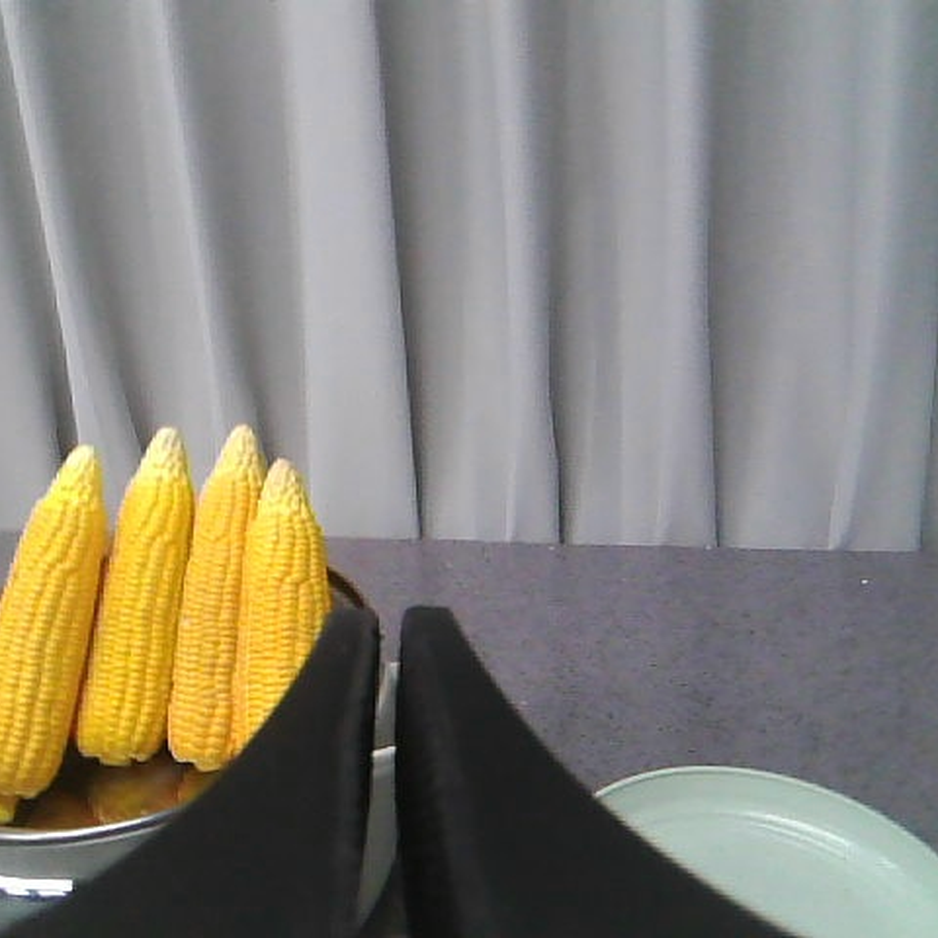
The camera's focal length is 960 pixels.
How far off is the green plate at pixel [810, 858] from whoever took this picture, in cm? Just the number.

47.0

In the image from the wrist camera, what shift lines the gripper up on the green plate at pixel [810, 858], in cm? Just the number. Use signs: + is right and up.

(20.7, -28.7)

